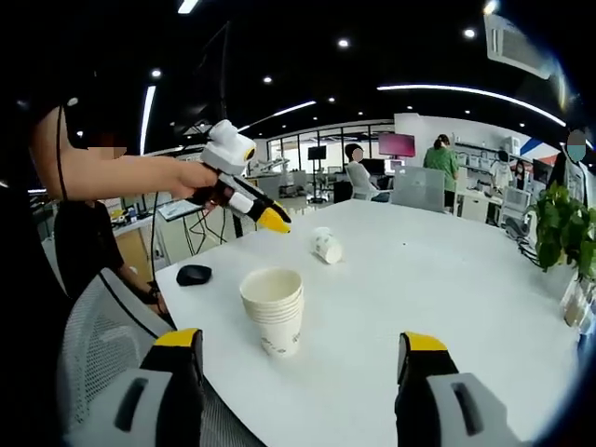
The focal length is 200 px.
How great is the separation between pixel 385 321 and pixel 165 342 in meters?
0.305

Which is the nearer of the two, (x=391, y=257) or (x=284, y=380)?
(x=284, y=380)

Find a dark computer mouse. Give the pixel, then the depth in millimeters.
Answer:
(194, 274), 425 millimeters

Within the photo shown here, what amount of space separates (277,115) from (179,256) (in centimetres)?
420.3

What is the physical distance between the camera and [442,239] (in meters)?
0.565

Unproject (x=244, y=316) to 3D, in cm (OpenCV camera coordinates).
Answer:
(-9.7, 13.6, 32.0)

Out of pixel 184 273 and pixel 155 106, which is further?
pixel 155 106

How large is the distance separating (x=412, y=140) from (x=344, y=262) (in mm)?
2946

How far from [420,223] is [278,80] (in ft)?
12.045

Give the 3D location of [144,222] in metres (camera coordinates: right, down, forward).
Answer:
(-1.343, -0.150, 1.315)

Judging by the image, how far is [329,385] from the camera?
189 mm

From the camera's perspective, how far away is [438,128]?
3294 mm

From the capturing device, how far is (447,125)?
10.187 feet

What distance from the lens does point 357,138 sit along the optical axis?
498.6 cm

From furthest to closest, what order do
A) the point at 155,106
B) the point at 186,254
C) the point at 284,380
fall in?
the point at 155,106 → the point at 186,254 → the point at 284,380

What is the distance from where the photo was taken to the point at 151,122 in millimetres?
2837

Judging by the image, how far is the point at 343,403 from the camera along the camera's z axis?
16.1 centimetres

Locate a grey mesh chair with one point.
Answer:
[102, 345]

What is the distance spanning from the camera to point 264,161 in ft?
16.522
